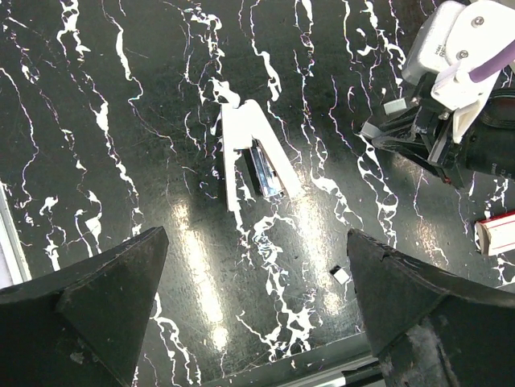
- left shift needed to align gripper with the stapler at (241, 126)? Answer yes or no.
- Yes
- How far is the stapler at (241, 126) in front of your fingers, counting only the gripper's forward direction?
- 165 mm
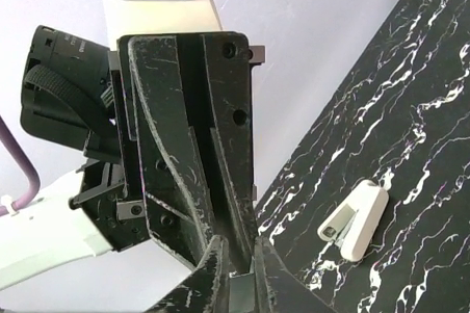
- left shift needed to align gripper with the stapler at (358, 217)? Answer yes or no.
- No
- How far is the stapler at (358, 217) in front of your fingers, counting only the gripper's forward direction?
- 242 mm
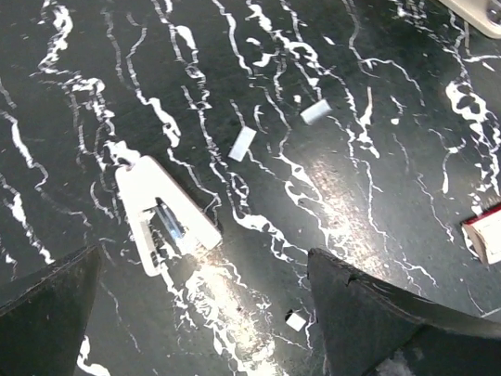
- left shift needed to align gripper with the white stapler at (150, 184)? Answer yes or no.
- Yes
- How far is the white stapler at (150, 184) in front of your fingers, counting only the gripper's forward direction?
- 147 mm
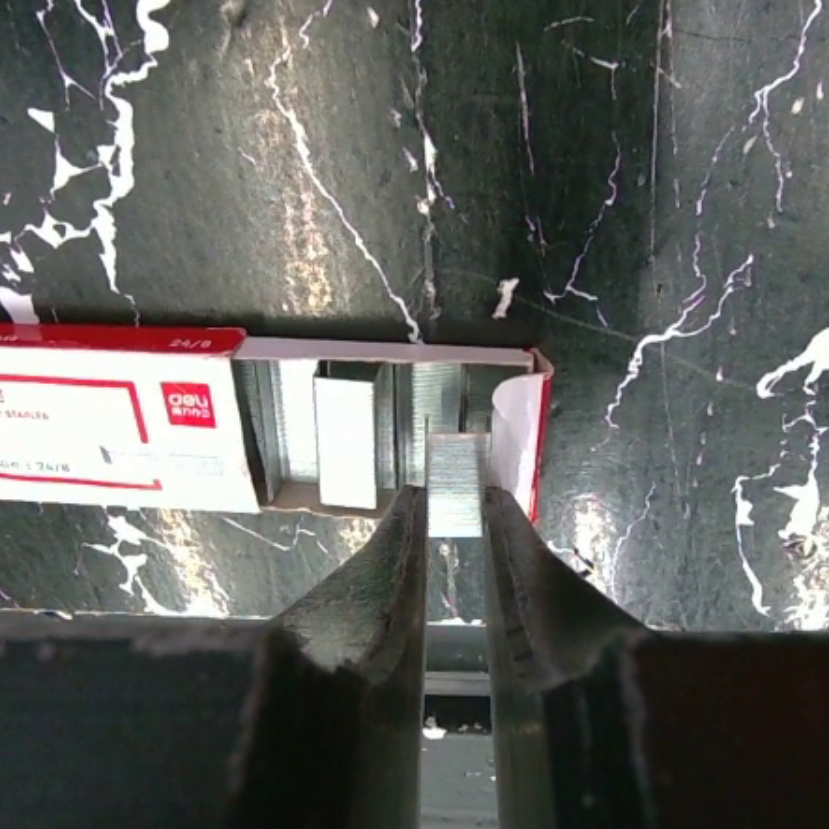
- left shift needed to align gripper with the staple box at (88, 438)? Answer yes or no.
- Yes
- How far is the staple strip at (459, 459) in front of your fingers, counting only the gripper's forward direction?
- 5 mm
